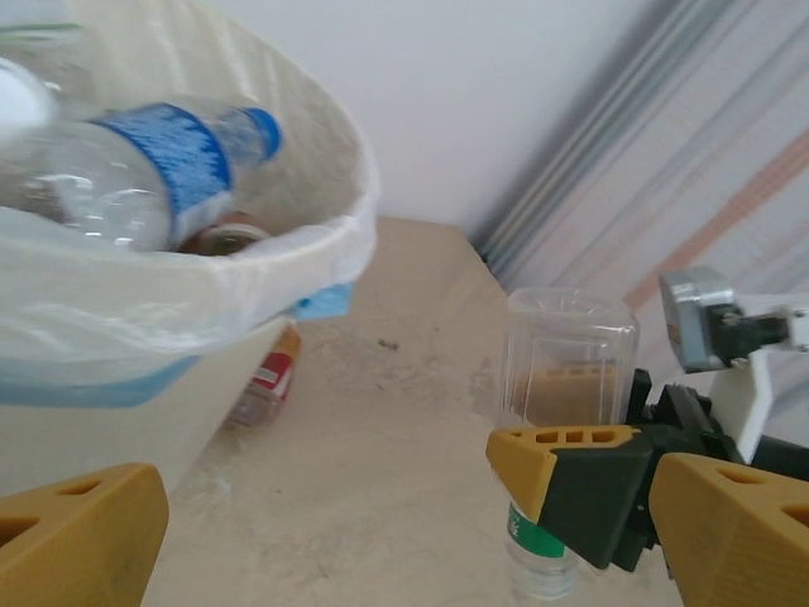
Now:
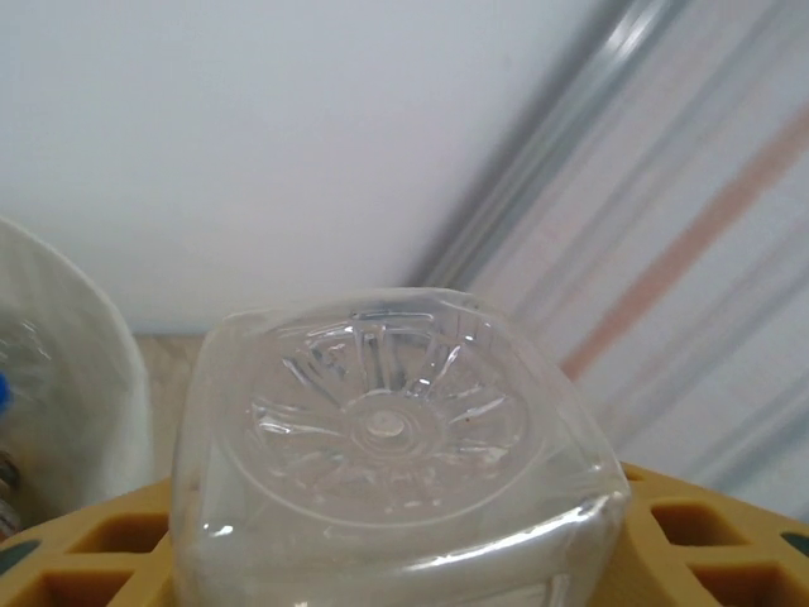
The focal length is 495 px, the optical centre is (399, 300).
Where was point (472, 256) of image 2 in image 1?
[589, 147]
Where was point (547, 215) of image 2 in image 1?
[674, 101]
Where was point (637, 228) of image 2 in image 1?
[776, 107]
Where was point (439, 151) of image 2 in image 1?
[566, 34]
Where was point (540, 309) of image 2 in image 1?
[657, 197]
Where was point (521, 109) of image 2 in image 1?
out of view
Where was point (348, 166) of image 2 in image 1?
[477, 46]
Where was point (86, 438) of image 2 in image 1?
[312, 202]
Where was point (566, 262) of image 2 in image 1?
[690, 148]
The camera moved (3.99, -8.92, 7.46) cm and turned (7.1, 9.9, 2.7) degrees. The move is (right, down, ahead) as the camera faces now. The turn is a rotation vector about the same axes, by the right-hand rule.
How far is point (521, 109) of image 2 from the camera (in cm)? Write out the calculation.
Match in image 1: out of view, so can't triangulate
Depth ≈ 77.2 cm
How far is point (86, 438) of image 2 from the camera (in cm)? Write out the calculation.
Match in image 1: (312, 202)
Lens distortion: small
With the camera's turn undone = (312, 202) rotated by (-7.1, -9.9, -2.7) degrees = (219, 268)
Shift in y = 268 - 438 = -170 px
Pixels from centre = 268 - 300 = -32 px
Depth = (focal length * move down - pixels from centre * move ahead) / shift = (495 * (-8.92) - (-32) * 7.46) / (-170) = (-4415.4 - (-238.72)) / (-170) = -4176.68 / (-170) = 24.6 cm
